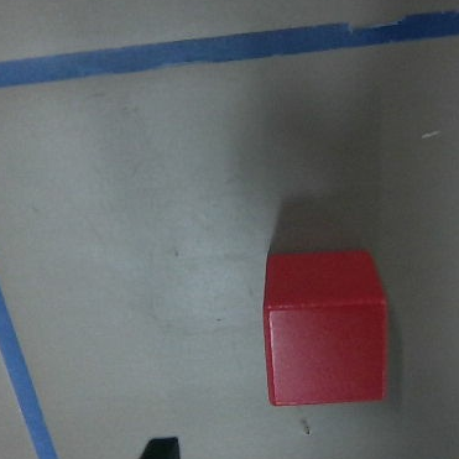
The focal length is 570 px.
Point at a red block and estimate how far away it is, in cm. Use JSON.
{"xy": [324, 328], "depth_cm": 22.1}
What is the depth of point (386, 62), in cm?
23.5
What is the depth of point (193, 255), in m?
0.26
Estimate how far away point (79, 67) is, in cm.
23.0
